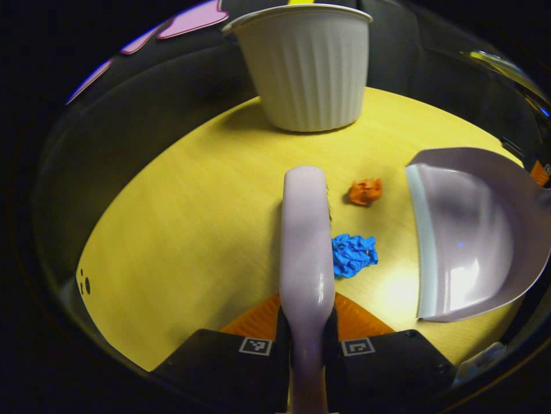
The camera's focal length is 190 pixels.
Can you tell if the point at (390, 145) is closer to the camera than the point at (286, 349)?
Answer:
no
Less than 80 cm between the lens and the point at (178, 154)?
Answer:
yes
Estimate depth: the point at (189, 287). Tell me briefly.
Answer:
Close to 16.1 cm.
